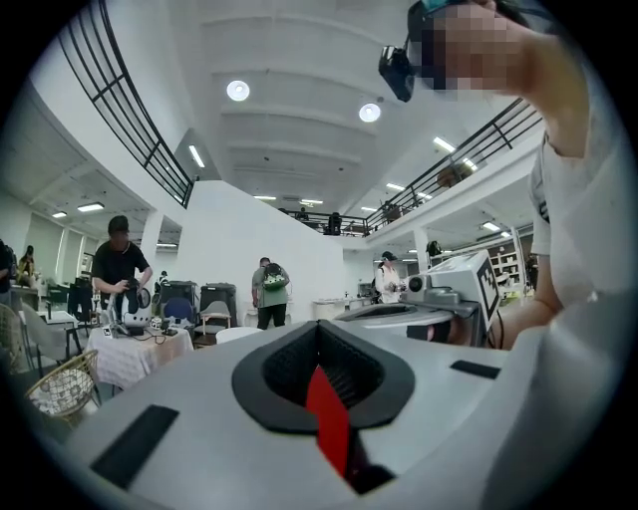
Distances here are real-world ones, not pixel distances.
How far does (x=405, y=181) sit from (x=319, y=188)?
13.251 feet

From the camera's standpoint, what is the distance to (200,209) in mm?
2957

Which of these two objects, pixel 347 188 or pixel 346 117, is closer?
pixel 346 117

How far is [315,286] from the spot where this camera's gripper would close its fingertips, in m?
3.282

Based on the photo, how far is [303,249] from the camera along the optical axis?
340.9cm

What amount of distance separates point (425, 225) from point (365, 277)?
137.69 inches

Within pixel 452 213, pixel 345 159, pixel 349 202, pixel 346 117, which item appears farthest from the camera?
pixel 349 202

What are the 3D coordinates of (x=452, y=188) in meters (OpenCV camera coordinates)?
(2.661, -1.244, 2.286)

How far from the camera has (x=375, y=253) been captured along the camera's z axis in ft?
21.489

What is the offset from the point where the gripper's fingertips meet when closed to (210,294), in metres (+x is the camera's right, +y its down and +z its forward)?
(-1.728, 0.643, 1.950)

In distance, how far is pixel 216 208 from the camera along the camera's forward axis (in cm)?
306.3

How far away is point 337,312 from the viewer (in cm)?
300.8

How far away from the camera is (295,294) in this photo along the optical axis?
3.154 m

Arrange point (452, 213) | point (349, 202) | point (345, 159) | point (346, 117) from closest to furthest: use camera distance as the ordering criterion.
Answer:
point (452, 213) → point (346, 117) → point (345, 159) → point (349, 202)

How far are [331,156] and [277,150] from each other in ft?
6.799

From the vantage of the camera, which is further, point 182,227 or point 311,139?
point 311,139

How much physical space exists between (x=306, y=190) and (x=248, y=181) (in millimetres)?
2830

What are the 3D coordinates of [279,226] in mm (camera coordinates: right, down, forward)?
(-891, -561, 3364)

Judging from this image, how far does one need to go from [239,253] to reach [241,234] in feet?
1.402

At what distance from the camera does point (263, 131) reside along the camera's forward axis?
4.125 metres

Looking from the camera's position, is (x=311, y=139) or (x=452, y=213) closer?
(x=452, y=213)

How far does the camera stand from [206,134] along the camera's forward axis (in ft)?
10.767

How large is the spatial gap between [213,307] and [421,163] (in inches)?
304.23

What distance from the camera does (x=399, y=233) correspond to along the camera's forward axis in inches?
155.49

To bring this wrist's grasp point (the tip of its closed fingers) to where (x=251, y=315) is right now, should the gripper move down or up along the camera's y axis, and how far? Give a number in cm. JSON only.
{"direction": "down", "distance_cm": 110.4}

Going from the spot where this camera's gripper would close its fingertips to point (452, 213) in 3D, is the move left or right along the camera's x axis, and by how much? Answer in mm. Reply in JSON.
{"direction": "right", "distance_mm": 2820}

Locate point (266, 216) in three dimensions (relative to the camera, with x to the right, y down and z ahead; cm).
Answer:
(-119.7, -79.6, 333.0)
